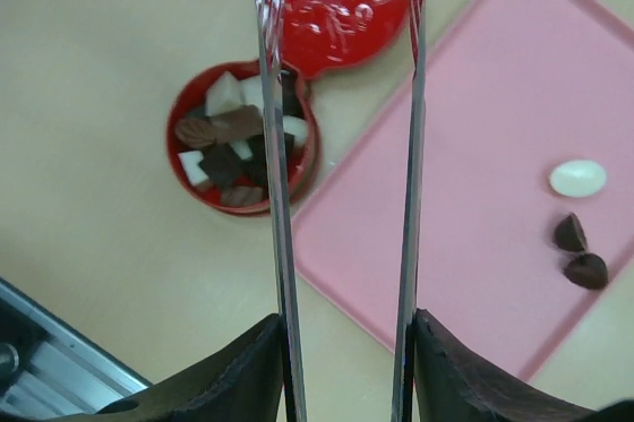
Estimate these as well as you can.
1. After a vertical cut through the gripper's center, which piece, left or right, should I keep to get rid of the dark chocolate at <587, 272>?
left
2. To crop the dark chocolate at <587, 272> out of this picture while leaving the lid at <335, 28> in, which edge, right or left, should the crop come from?
right
3. Seen through the back of a slide of this image, which side holds the pink tray at <541, 80>, left or right?
left
